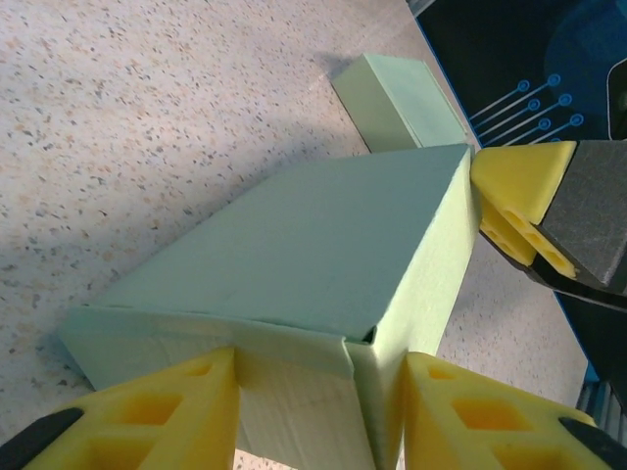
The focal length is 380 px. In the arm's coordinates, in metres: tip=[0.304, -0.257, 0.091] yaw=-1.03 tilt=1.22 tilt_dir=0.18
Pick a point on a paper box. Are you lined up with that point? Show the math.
Paper box: pixel (327, 273)
Spot straight below the gripper: (318, 374)
Error right in the image ≈ -0.003 m
Error up in the image ≈ 0.024 m
Image right, in the arm's axes = (cos(yaw), sin(yaw)) = (cos(-1.03), sin(-1.03)) = (0.515, -0.857)
Image up, in the arm's axes = (-sin(yaw), cos(yaw)) = (0.857, 0.515)
Move = error right · image right + error up · image up = -0.003 · (0.515, -0.857) + 0.024 · (0.857, 0.515) = (0.019, 0.015) m
New position = tip + move = (0.304, -0.257) + (0.019, 0.015) = (0.323, -0.242) m
Length of the move = √(0.019² + 0.015²) = 0.024 m
Lined up (within 0.02 m)? 0.024 ≥ 0.02, so no
